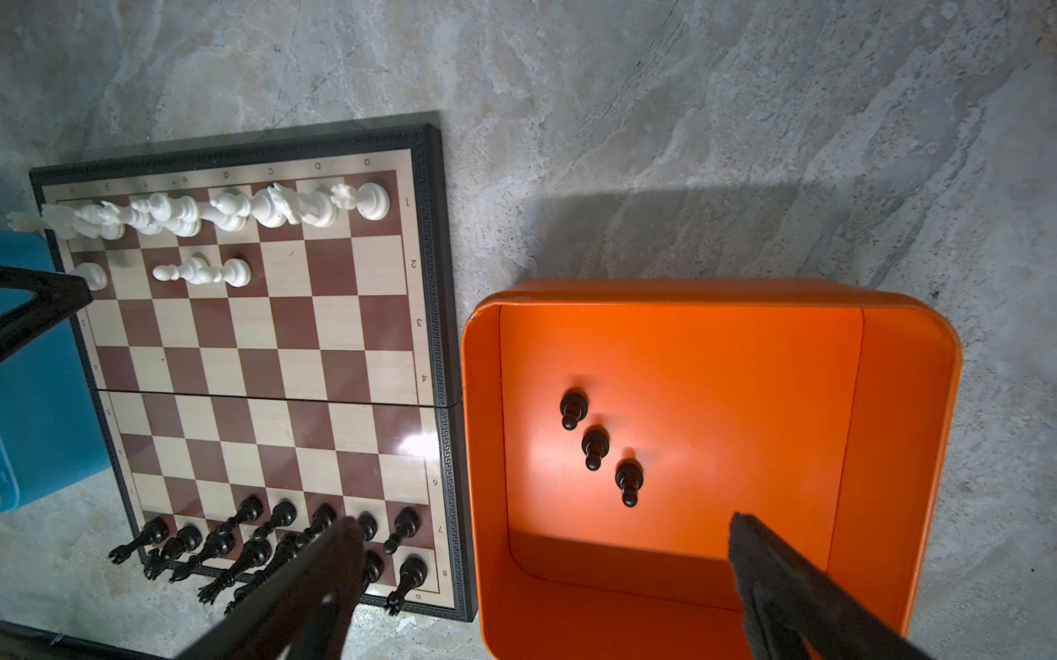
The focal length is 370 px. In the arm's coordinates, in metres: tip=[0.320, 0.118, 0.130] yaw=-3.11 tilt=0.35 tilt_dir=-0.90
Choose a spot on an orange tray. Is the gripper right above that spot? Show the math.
Orange tray: pixel (772, 392)
Where the gripper would land: (584, 378)
Offset right in the image: about 0.096 m
Offset up in the image: about -0.001 m
Image right, in the arm's axes = (cos(yaw), sin(yaw)) = (cos(-3.11), sin(-3.11)) = (-1.000, -0.032)
Image up, in the arm's axes = (-sin(yaw), cos(yaw)) = (0.032, -1.000)
Move = offset right * image right + offset up * image up = 0.096 * (-1.000, -0.032) + (-0.001) * (0.032, -1.000) = (-0.096, -0.002) m
Target = tip + move = (0.320, 0.118) + (-0.096, -0.002) = (0.224, 0.116) m
Distance to move = sqrt((-0.096)^2 + (-0.002)^2) = 0.096 m
Lined up (within 0.02 m)? 0.096 >= 0.02, so no
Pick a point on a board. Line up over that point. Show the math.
Board: pixel (281, 388)
Where the gripper would land: (584, 378)
Offset right in the image: about -0.195 m
Offset up in the image: about -0.015 m
Image right, in the arm's axes = (cos(yaw), sin(yaw)) = (cos(-3.11), sin(-3.11)) = (-1.000, -0.032)
Image up, in the arm's axes = (-sin(yaw), cos(yaw)) = (0.032, -1.000)
Move = offset right * image right + offset up * image up = -0.195 * (-1.000, -0.032) + (-0.015) * (0.032, -1.000) = (0.195, 0.021) m
Target = tip + move = (0.320, 0.118) + (0.195, 0.021) = (0.515, 0.139) m
Distance to move = sqrt(0.195^2 + 0.021^2) = 0.196 m
Lined up to begin with (within 0.02 m)? 0.196 >= 0.02, so no
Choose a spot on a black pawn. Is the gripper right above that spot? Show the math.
Black pawn: pixel (152, 534)
Where the gripper would land: (584, 378)
Offset right in the image: about -0.324 m
Offset up in the image: about -0.130 m
Image right, in the arm's axes = (cos(yaw), sin(yaw)) = (cos(-3.11), sin(-3.11)) = (-1.000, -0.032)
Image up, in the arm's axes = (-sin(yaw), cos(yaw)) = (0.032, -1.000)
Move = offset right * image right + offset up * image up = -0.324 * (-1.000, -0.032) + (-0.130) * (0.032, -1.000) = (0.320, 0.140) m
Target = tip + move = (0.320, 0.118) + (0.320, 0.140) = (0.640, 0.258) m
Distance to move = sqrt(0.320^2 + 0.140^2) = 0.349 m
Lined up (within 0.02 m)? 0.349 >= 0.02, so no
